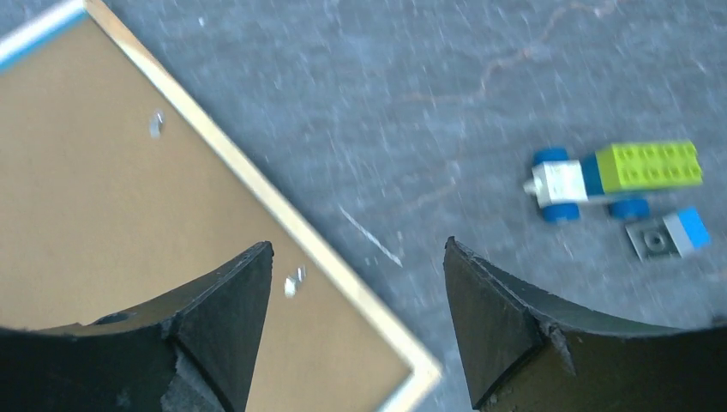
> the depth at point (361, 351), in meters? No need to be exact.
0.28 m
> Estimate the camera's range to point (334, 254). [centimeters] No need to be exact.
30 cm
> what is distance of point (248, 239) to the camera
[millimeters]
297 mm
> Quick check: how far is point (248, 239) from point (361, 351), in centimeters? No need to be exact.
12 cm
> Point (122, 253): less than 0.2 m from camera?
No
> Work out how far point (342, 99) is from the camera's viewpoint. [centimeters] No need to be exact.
33 cm
